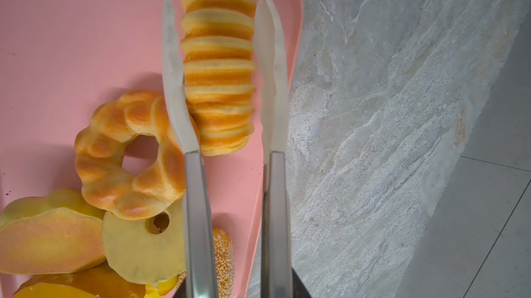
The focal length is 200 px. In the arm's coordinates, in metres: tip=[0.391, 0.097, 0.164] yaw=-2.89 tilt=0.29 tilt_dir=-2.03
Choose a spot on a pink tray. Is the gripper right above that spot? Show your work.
Pink tray: pixel (63, 33)
Spot straight below the gripper: (214, 178)
Gap right in the picture ≈ -0.121 m
Gap up in the picture ≈ 0.131 m
Picture right, in the arm's axes = (cos(yaw), sin(yaw)) = (cos(-2.89), sin(-2.89)) = (-0.969, -0.249)
Picture up, in the arm's axes = (-sin(yaw), cos(yaw)) = (0.249, -0.969)
Move = gap right × picture right + gap up × picture up = -0.121 × (-0.969, -0.249) + 0.131 × (0.249, -0.969) = (0.150, -0.097) m
Target = tip + move = (0.391, 0.097) + (0.150, -0.097) = (0.541, 0.000) m
Length of the move = √(0.150² + (-0.097)²) = 0.179 m
Lined up (within 0.02 m)? 0.179 ≥ 0.02, so no
